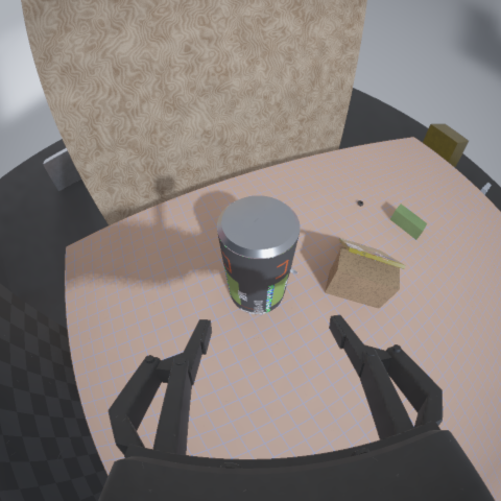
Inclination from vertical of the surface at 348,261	90°
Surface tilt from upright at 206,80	0°
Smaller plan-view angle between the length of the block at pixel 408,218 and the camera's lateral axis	49°
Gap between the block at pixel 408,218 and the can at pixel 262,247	0.226m
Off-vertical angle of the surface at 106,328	90°
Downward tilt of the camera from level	54°
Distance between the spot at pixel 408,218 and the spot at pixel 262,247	0.295m
